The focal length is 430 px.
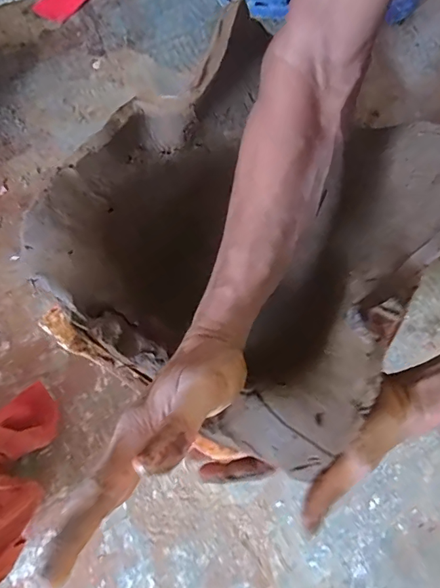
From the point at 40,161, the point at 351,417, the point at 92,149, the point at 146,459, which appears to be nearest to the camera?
the point at 146,459

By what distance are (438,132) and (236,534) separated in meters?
0.442

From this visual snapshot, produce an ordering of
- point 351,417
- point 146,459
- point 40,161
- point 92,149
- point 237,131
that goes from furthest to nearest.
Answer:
point 40,161 > point 237,131 > point 92,149 > point 351,417 > point 146,459

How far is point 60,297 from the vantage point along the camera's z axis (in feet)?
1.153

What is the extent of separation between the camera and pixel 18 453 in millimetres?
431

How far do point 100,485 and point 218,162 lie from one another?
12.71 inches

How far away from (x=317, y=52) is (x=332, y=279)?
0.219 meters

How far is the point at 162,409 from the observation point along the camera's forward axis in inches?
11.40

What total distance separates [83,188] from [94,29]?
1.201 feet

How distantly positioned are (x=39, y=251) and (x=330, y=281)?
27.5 centimetres

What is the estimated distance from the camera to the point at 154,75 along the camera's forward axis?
579 mm

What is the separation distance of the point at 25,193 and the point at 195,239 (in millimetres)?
243

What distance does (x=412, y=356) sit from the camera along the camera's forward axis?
492 mm

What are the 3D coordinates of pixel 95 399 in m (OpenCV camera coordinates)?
(-0.137, 0.116, 0.503)

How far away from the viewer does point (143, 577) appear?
1.521 feet

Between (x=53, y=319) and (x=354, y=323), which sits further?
(x=53, y=319)

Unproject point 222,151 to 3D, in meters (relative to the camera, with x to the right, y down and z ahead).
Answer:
(0.003, -0.152, 0.454)

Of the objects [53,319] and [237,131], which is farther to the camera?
[237,131]

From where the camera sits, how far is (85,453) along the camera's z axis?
1.603 ft

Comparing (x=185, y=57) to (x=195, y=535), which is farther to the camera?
(x=185, y=57)

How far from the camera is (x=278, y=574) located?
0.461m

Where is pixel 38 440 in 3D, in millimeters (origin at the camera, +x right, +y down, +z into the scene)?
(-175, 141, 445)

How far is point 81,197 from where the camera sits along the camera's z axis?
1.205 feet
